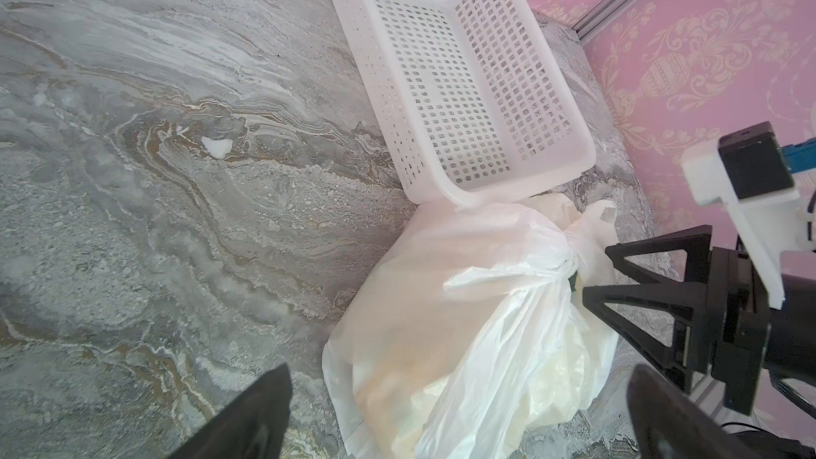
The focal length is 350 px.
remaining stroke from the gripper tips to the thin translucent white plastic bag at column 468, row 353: 6 cm
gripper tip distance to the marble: 26 cm
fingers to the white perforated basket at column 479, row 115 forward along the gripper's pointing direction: 42 cm
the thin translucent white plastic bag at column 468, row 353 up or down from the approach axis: Down
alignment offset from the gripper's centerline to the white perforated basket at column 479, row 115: Right: 3 cm and down: 5 cm
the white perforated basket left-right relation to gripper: Right
